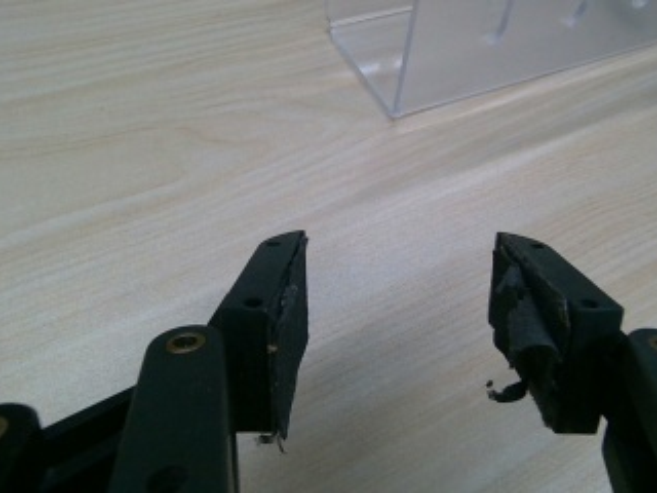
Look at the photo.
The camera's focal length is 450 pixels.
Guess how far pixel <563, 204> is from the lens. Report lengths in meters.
Approximately 0.164 m.

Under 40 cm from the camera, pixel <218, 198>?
yep

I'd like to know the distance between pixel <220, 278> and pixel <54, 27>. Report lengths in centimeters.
~15.4 cm

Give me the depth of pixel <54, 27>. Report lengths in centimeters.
Its depth is about 21.0 cm.

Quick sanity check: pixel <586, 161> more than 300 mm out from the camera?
nope

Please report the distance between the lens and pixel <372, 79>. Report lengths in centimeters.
19.7 cm or so.

